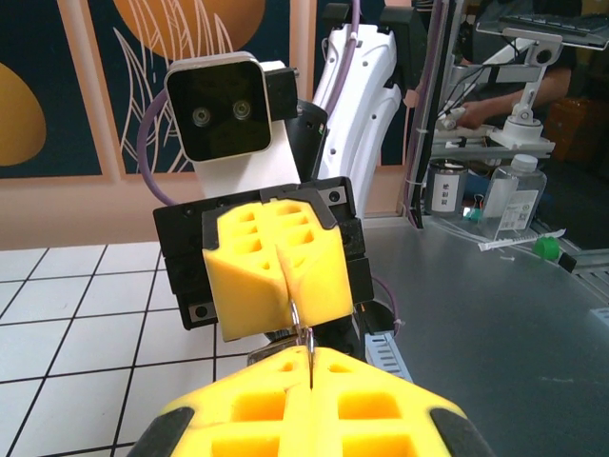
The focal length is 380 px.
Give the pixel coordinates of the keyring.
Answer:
[309, 339]

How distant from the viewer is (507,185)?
705 millimetres

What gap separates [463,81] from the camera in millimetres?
676

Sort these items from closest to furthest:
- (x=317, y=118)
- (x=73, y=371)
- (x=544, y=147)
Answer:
1. (x=317, y=118)
2. (x=73, y=371)
3. (x=544, y=147)

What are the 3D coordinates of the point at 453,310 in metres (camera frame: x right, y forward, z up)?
(0.230, 0.571, -0.122)

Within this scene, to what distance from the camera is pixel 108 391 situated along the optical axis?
1.424 feet

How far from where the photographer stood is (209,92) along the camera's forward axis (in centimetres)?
16.5

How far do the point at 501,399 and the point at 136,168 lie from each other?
0.68 meters

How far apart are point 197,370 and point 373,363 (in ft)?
0.73

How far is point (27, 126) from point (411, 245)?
0.71 m

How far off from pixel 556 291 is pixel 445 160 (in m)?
0.33

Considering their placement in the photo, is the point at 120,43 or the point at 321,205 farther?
the point at 120,43

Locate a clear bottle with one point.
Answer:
[519,195]

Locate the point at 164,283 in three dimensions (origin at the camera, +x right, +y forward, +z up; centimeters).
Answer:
(-22.3, 60.6, -8.5)

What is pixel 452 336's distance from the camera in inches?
20.68

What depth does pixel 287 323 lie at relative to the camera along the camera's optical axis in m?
0.11

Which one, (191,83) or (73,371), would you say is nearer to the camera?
(191,83)

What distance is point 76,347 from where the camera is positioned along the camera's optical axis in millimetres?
486

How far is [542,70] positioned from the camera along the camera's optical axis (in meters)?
0.72
